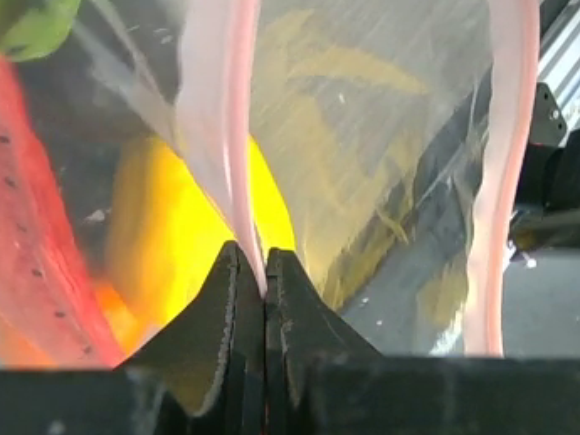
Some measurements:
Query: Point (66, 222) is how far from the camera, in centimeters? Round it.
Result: ~23 centimeters.
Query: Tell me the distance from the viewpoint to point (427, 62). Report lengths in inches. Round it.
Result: ~22 inches.
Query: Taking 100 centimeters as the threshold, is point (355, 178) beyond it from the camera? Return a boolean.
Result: False
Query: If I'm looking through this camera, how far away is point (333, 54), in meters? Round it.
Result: ~0.51 meters.
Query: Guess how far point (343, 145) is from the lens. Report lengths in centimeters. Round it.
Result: ~52 centimeters.
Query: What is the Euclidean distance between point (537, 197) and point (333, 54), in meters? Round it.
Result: ~0.22 meters.
